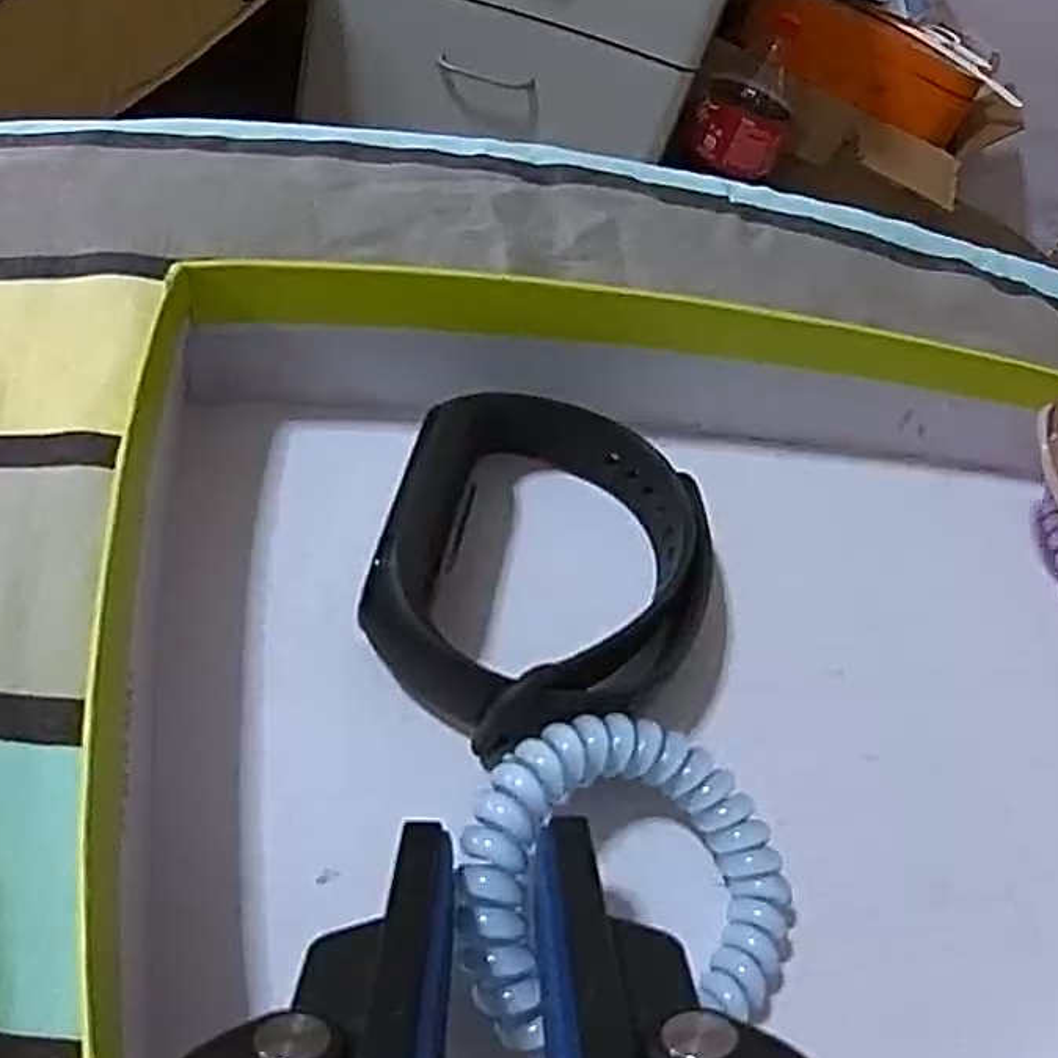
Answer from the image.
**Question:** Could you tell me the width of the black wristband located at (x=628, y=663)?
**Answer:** 2.0 in

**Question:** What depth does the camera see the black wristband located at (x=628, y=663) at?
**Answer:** 5.7 in

